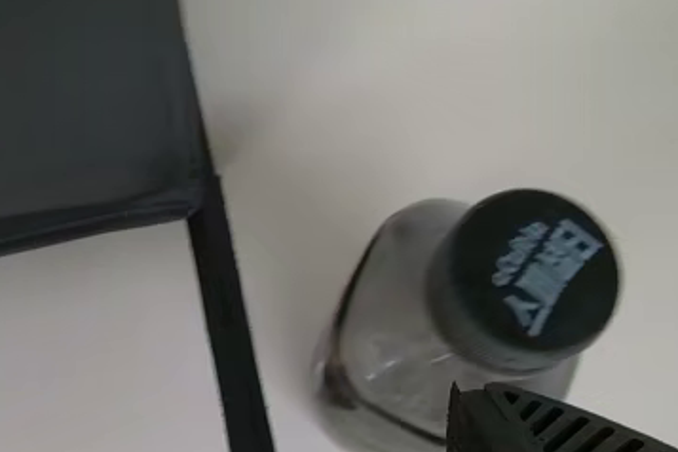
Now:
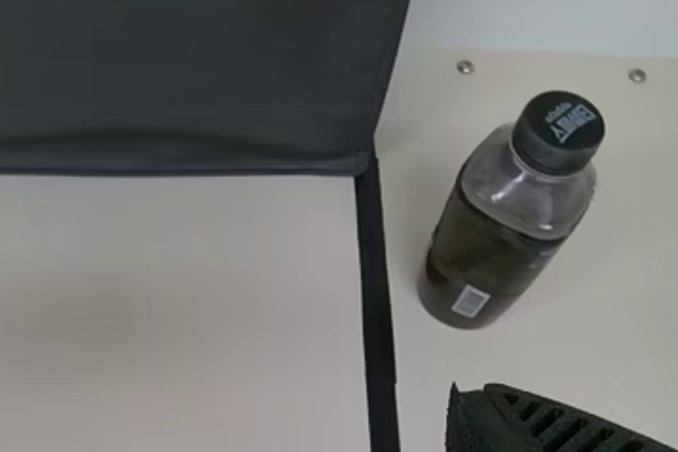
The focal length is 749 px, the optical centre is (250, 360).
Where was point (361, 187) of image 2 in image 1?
[200, 234]
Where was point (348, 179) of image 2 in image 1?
[179, 225]
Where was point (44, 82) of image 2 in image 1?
out of view
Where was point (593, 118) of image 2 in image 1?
[589, 254]
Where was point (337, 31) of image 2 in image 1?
[54, 61]
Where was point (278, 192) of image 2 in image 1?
[69, 273]
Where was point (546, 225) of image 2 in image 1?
hidden
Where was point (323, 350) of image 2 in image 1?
out of view
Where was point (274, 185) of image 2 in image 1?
[61, 260]
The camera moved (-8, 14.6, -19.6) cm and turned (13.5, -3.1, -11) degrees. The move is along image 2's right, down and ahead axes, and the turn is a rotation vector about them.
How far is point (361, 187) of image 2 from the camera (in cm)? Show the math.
Same point in image 1: (200, 234)
Lens distortion: small
Corrected for the turn = (200, 234) rotated by (-13.5, 3.1, 11) degrees = (249, 408)
Parallax in y = 408 − 187 = 221 px
Pixels from centre = 408 − 360 = 48 px
Depth = (focal length × move down − pixels from centre × move ahead) / parallax = (749 × 14.6 − 48 × (-19.6)) / 221 = (10935.4 − (-940.8)) / 221 = 11876.2 / 221 = 53.7 cm
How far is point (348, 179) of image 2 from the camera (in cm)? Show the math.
Same point in image 1: (179, 225)
Lens distortion: small
Corrected for the turn = (179, 225) rotated by (-13.5, 3.1, 11) degrees = (230, 395)
Parallax in y = 395 − 179 = 216 px
Pixels from centre = 395 − 360 = 35 px
Depth = (focal length × move down − pixels from centre × move ahead) / parallax = (749 × 14.6 − 35 × (-19.6)) / 216 = (10935.4 − (-686)) / 216 = 11621.4 / 216 = 53.8 cm
